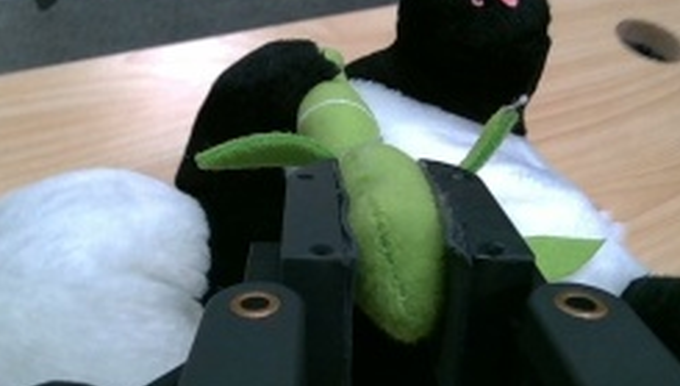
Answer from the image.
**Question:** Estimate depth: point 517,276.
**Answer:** about 8.1 cm

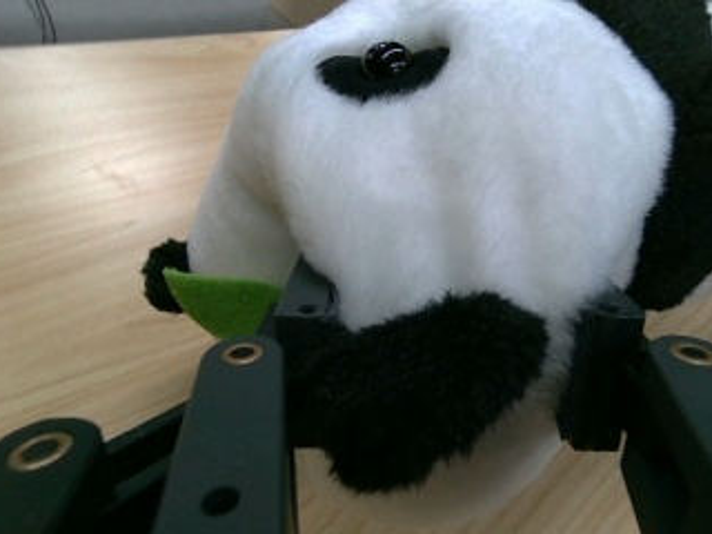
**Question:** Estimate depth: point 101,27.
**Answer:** about 147.2 cm

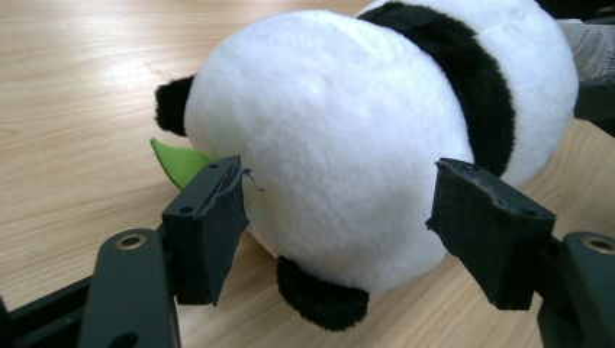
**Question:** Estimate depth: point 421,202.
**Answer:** about 13.1 cm

